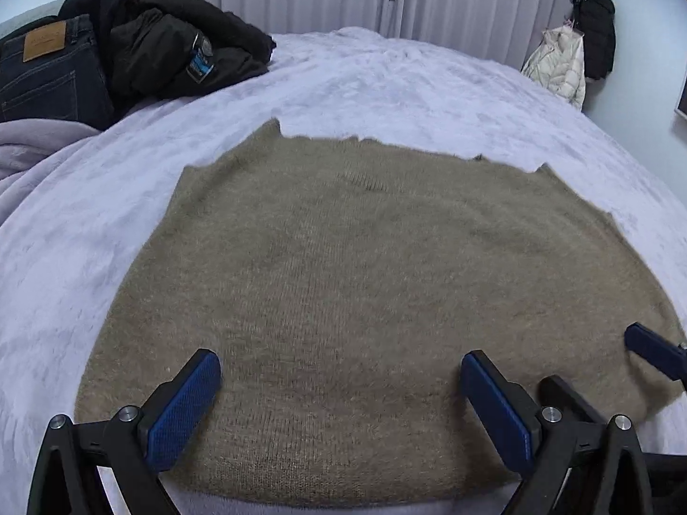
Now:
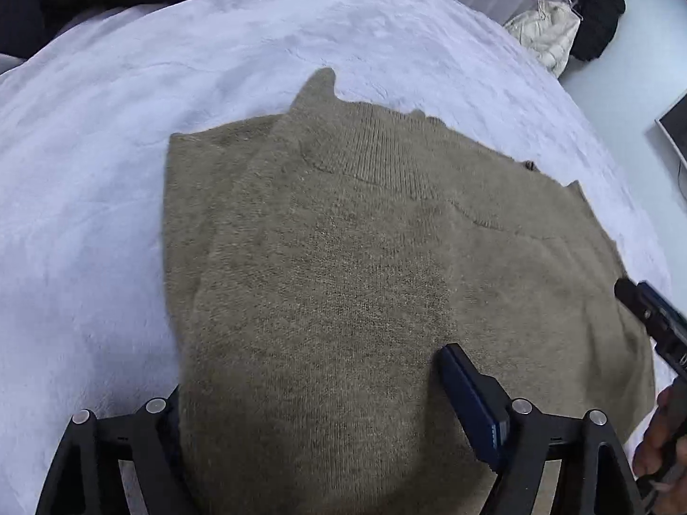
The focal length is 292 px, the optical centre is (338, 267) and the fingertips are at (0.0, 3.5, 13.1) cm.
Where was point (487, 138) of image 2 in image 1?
[429, 146]
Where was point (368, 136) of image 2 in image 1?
[293, 154]
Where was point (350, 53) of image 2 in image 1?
[316, 111]
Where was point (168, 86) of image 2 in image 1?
[192, 147]
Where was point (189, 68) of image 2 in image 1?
[207, 136]
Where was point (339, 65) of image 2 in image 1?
[303, 121]
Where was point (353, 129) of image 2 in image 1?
[284, 151]
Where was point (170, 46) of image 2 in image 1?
[199, 124]
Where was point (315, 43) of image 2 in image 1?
[291, 110]
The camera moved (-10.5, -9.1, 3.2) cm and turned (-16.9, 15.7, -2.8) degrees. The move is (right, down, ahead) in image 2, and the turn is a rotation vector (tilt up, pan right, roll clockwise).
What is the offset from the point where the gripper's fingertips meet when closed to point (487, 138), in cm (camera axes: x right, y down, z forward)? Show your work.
Same point in image 1: (429, 146)
Lens distortion: too large to triangulate
Depth ≈ 22.3 cm
Right of the camera ≈ 13.6 cm
Down from the camera ≈ -11.8 cm
From the fingertips = (right, down, depth) − fingertips = (13.6, -11.8, 22.3) − (0.0, 3.5, 13.1) = (13.6, -15.3, 9.2) cm
Would closing now pinch that exact spot? no
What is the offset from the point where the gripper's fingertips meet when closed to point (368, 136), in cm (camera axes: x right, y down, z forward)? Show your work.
Same point in image 1: (293, 154)
Lens distortion: small
Corrected for the turn = (293, 154) rotated by (16.9, -15.7, 2.8) degrees = (196, 15)
Parallax in x = 196 − 368 = -172 px
Pixels from centre = 196 − 338 = -142 px
Depth = (focal length × move right − pixels from centre × move ahead) / parallax = (292 × (-10.5) − (-142) × 3.2) / (-172) = (-3066 − (-454.4)) / (-172) = -2611.6 / (-172) = 15.2 cm
Right of the camera ≈ 1.7 cm
Down from the camera ≈ -7.4 cm
From the fingertips = (right, down, depth) − fingertips = (1.7, -7.4, 15.2) − (0.0, 3.5, 13.1) = (1.7, -10.9, 2.1) cm
Would closing now pinch that exact spot? no
